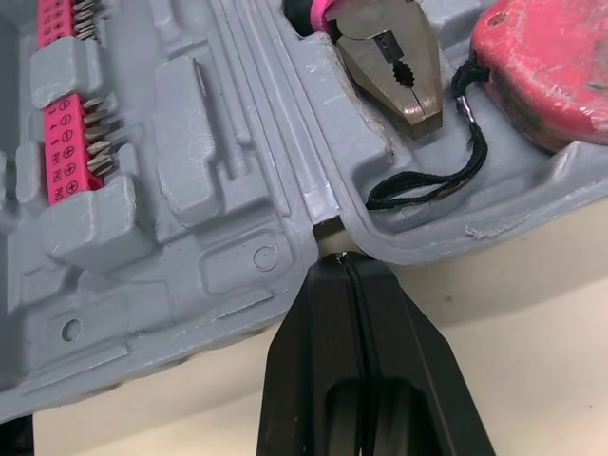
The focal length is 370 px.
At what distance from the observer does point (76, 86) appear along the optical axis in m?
0.14

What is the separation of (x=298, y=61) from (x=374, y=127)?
1.40 inches

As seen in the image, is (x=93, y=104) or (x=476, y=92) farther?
(x=93, y=104)

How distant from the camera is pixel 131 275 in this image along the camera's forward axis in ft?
0.42

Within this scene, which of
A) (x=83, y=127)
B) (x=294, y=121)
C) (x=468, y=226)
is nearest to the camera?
(x=468, y=226)

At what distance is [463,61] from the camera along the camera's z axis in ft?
0.39

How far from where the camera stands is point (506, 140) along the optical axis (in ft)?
0.35

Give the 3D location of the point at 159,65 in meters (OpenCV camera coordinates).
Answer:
(-0.060, -0.068, 0.153)

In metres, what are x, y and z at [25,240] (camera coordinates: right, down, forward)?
(-0.100, 0.004, 0.133)

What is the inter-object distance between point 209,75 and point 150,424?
12.4 cm

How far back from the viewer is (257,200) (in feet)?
0.38

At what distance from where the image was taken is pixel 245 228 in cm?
12.1

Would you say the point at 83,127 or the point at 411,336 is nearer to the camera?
the point at 411,336

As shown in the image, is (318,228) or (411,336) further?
(318,228)

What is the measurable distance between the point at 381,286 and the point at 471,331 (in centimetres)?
4.6

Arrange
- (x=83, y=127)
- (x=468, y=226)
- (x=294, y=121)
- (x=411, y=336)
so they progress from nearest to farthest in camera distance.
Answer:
(x=411, y=336) → (x=468, y=226) → (x=294, y=121) → (x=83, y=127)

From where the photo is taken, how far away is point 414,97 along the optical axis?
101 millimetres

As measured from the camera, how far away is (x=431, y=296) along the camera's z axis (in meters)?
0.11

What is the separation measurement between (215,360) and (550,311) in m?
0.10

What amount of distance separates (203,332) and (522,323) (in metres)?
0.09

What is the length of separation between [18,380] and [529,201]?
157mm

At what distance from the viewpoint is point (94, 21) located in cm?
16.6

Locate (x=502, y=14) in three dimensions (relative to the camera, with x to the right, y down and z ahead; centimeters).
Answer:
(5.5, -6.0, 10.2)
